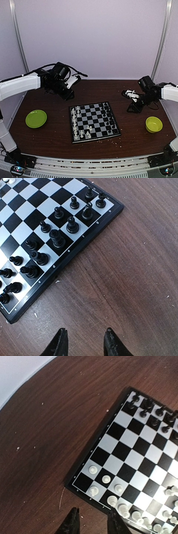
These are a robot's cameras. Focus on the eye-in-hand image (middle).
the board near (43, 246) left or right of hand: left
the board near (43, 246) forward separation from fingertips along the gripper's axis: 4.7in
